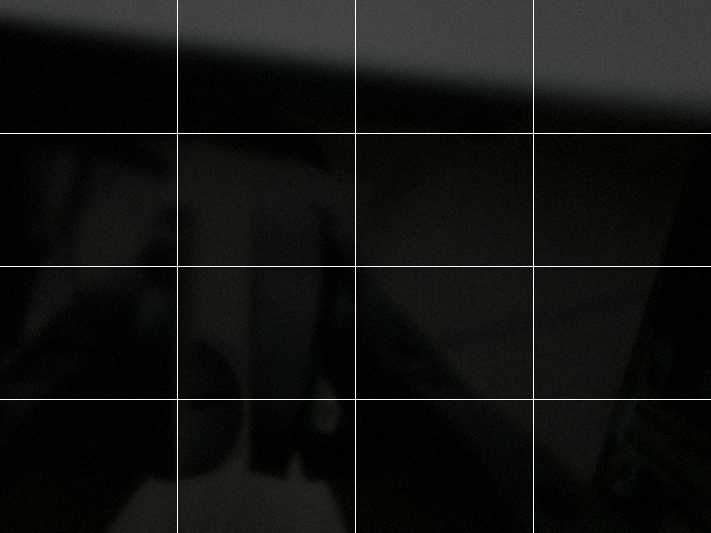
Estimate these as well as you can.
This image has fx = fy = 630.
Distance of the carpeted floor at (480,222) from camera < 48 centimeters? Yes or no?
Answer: No
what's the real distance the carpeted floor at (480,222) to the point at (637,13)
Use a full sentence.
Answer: In the real scene, the carpeted floor at (480,222) and the point at (637,13) are separated by 55.3 centimeters, point to point.
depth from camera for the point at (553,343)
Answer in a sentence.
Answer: The distance between the camera and the point at (553,343) comes out to 66.8 centimeters.
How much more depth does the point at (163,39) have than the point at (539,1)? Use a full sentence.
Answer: Depth-wise, the point at (163,39) exceeds the point at (539,1) by 2.5 centimeters.
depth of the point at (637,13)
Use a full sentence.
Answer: The camera is separated from the point at (637,13) by 14.5 centimeters.
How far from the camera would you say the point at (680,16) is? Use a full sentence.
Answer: In camera coordinates, the point at (680,16) has a depth of 14.3 centimeters.
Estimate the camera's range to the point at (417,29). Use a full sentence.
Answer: Measured from the camera, the point at (417,29) is 15.6 centimeters away.
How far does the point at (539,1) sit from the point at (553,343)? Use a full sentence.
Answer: The distance of the point at (553,343) from the point at (539,1) is about 55.7 centimeters.
